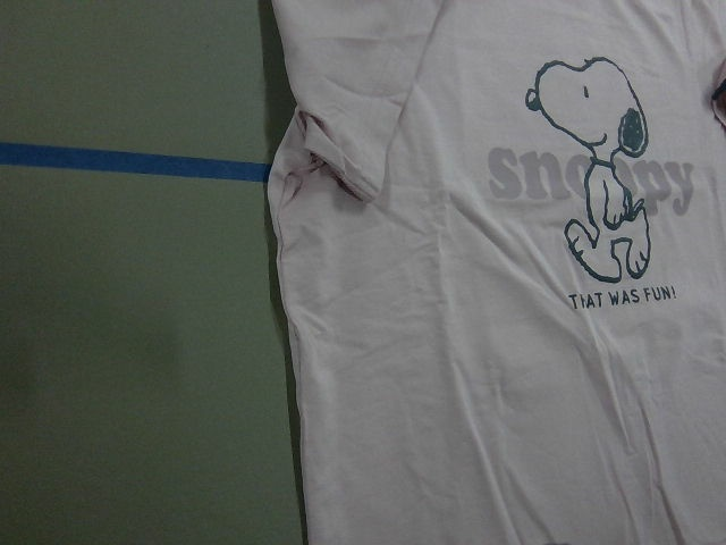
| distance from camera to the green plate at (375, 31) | not in this picture |
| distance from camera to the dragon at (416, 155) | not in the image |
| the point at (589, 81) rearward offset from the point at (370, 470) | 11.0 cm |
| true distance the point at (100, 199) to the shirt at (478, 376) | 22.7 cm |
